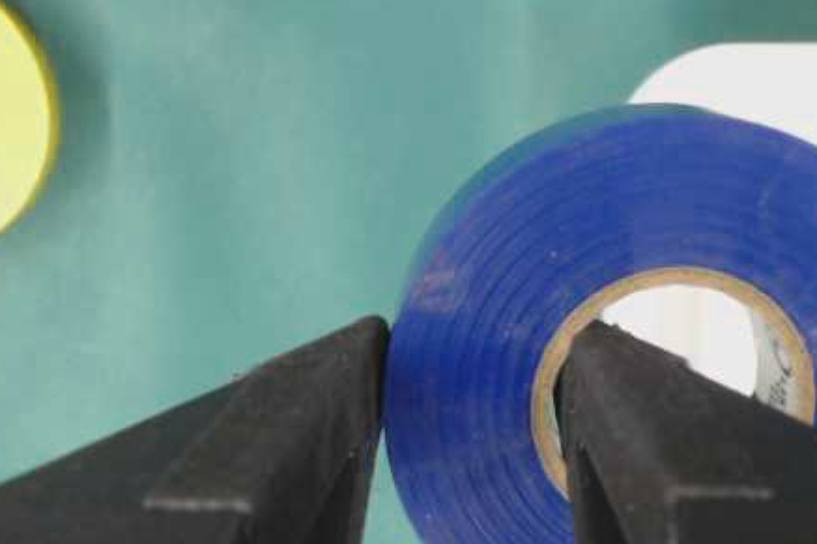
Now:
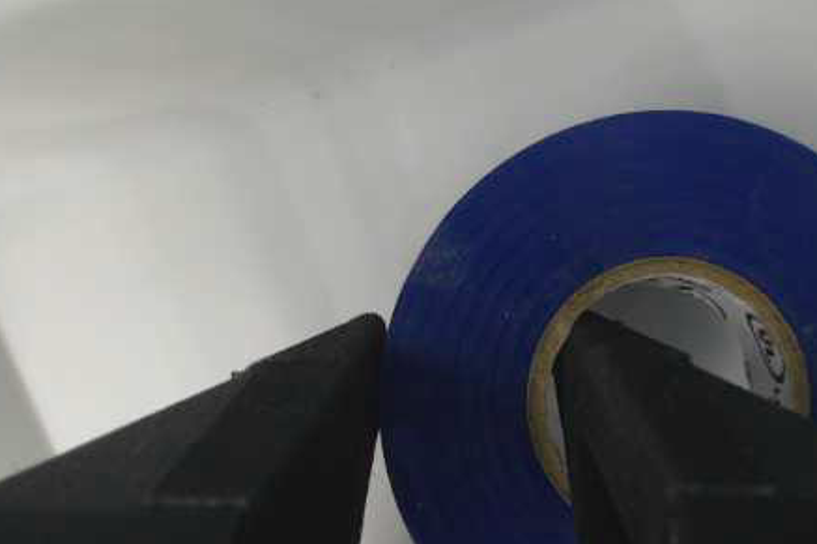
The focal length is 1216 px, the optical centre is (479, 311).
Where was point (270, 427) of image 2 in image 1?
on the gripper
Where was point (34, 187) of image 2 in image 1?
hidden
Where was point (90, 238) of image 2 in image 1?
hidden
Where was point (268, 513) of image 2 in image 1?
on the gripper
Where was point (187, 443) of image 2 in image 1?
on the gripper
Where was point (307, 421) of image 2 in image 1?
on the gripper
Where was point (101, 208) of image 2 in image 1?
hidden
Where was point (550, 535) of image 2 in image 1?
moved
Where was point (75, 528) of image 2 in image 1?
on the gripper
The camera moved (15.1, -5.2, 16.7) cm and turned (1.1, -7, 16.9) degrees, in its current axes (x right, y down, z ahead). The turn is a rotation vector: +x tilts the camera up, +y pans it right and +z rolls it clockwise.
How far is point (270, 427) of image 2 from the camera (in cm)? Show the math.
Match in image 1: it moves with the camera, so can't triangulate
Depth by eye ≈ 11.0 cm
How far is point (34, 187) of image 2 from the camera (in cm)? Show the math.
Match in image 1: hidden, so can't triangulate
Depth by eye ≈ 17.5 cm
